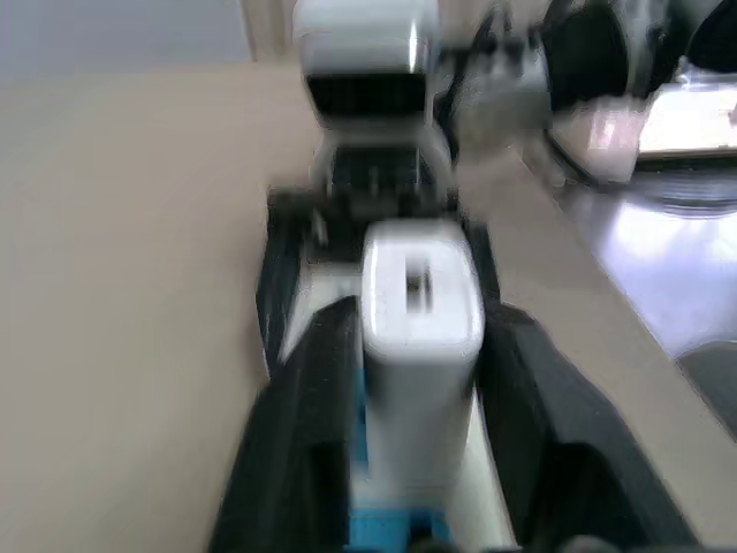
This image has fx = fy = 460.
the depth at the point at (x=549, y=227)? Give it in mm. 272 millimetres
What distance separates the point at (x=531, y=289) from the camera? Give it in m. 0.229 metres
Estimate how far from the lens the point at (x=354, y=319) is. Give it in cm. 8.9 centimetres
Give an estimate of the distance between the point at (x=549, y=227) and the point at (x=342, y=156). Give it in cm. 14.5 centimetres
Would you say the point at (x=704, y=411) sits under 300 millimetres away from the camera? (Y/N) Y
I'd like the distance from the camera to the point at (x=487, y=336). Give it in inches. 3.3 inches
